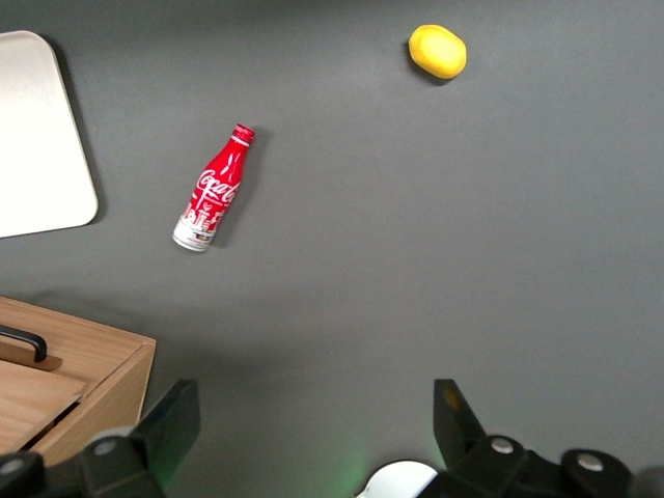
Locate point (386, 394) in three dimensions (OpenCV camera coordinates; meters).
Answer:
(0.087, 0.254, 0.698)

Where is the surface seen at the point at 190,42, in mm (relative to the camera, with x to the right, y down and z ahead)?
(-203, -289, 551)

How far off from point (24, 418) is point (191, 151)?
38.5 cm

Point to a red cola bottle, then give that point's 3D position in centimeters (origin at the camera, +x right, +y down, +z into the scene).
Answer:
(213, 192), at (-17.7, -8.2, 57.2)

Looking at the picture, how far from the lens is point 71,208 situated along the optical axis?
23.53 inches

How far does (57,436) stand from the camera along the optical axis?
44.1cm

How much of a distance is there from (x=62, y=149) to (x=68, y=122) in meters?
0.040

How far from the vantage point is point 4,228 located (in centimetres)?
60.2

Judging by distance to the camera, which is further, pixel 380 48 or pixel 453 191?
pixel 453 191

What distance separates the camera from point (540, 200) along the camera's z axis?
2.047 feet

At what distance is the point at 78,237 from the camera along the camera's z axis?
61.2cm

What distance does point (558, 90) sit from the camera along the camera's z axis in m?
0.585

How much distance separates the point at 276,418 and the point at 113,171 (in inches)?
19.09

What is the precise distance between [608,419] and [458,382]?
0.979 ft

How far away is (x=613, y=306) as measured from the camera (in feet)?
2.200

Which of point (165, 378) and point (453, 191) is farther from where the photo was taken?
point (165, 378)

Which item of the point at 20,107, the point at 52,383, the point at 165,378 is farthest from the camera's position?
the point at 165,378

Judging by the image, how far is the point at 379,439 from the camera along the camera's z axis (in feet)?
2.359
